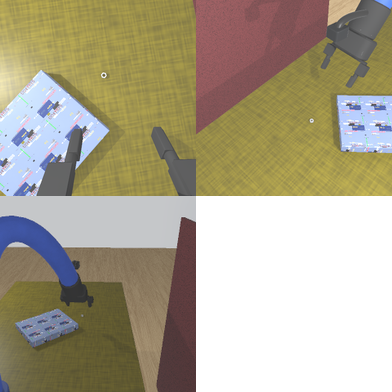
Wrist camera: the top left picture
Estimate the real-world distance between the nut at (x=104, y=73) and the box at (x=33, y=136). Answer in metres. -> Approx. 0.169 m
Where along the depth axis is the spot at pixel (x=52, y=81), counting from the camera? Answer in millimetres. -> Approx. 218 mm
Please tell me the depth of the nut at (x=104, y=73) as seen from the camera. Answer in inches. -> Approx. 9.4 in
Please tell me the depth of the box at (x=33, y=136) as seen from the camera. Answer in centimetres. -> Approx. 21.5 cm
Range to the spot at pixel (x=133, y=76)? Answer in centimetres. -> Approx. 24.1 cm
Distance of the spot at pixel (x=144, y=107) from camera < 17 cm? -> Nope
